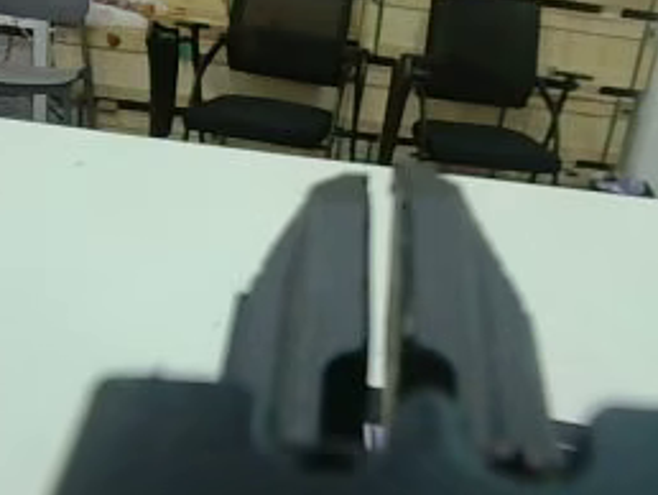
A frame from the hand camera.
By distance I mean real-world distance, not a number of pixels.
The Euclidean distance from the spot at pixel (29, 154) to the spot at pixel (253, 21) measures 2274 mm.
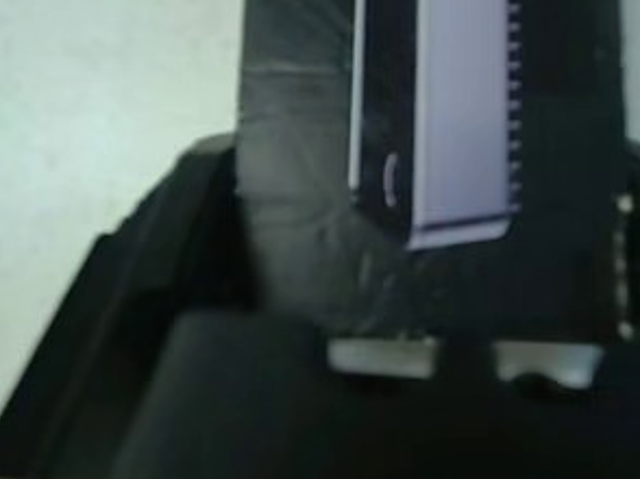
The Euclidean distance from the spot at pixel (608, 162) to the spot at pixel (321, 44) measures 46 mm.
